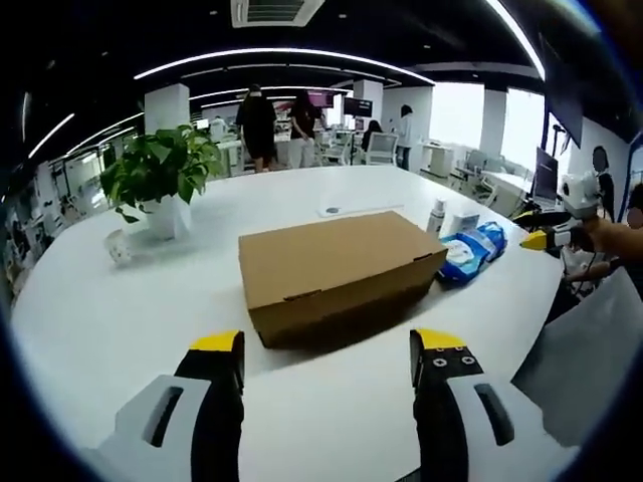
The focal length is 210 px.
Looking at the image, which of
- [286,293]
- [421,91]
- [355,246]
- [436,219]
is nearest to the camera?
[286,293]

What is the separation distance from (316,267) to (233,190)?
71.1cm

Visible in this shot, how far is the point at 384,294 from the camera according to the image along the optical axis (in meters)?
0.280

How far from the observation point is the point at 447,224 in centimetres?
58.5

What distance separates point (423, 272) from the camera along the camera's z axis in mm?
293

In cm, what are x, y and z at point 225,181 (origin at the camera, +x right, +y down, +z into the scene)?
(-51.5, -28.9, 94.4)

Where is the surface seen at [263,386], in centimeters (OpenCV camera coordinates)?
(-7.8, 17.6, 20.2)

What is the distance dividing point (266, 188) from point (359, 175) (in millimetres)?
460

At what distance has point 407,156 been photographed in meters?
3.623

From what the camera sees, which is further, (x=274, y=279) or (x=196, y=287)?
(x=196, y=287)

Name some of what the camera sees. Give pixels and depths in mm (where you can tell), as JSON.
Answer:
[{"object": "potted plant", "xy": [161, 181], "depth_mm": 364}, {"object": "white table", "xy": [121, 321]}]

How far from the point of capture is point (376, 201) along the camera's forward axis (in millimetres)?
715

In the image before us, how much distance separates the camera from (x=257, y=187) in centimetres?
83.5

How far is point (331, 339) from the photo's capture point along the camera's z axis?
0.879 ft

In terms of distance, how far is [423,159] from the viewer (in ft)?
14.805

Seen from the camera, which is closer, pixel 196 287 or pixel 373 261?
pixel 373 261

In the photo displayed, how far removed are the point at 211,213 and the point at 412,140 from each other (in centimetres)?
424.4

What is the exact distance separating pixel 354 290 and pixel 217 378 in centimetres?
20.1
